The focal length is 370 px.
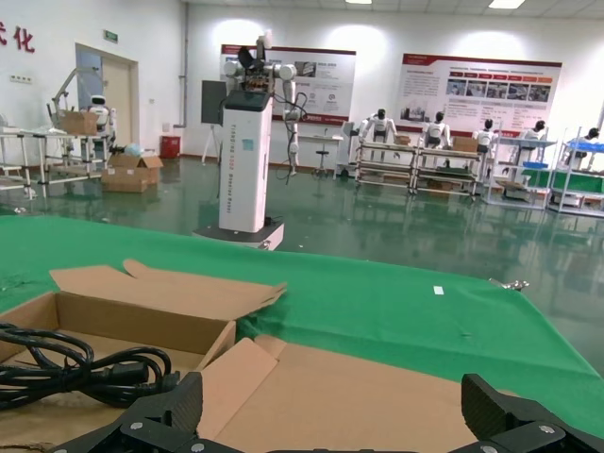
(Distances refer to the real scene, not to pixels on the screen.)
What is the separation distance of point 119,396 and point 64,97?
6.075 m

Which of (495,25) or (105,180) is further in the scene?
(495,25)

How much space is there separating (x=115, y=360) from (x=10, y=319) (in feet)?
0.508

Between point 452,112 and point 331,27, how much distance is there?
99.27 inches

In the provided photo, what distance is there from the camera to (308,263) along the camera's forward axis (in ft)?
2.536

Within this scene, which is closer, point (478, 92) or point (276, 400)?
point (276, 400)

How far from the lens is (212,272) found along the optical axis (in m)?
0.710

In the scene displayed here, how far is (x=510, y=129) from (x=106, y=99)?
663.3cm

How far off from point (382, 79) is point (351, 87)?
0.545 meters

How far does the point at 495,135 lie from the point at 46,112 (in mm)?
6622

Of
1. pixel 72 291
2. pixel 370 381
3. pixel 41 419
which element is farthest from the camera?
pixel 72 291

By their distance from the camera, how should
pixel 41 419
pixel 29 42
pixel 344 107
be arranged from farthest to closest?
pixel 344 107 > pixel 29 42 > pixel 41 419

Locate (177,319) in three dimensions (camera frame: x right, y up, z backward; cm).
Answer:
(-15.6, -11.2, -45.6)

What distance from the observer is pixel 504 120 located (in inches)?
242.91

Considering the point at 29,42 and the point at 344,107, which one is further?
the point at 344,107

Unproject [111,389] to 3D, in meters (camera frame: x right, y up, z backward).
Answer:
(-0.184, -0.154, -0.351)

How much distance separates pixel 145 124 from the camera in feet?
21.375

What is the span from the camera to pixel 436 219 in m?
4.559

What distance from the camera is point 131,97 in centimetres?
624.1

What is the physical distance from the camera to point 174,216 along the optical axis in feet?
12.877

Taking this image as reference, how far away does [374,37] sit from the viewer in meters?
6.212

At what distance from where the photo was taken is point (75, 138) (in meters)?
4.755

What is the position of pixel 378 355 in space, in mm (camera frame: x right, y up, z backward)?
(99, -167, -485)
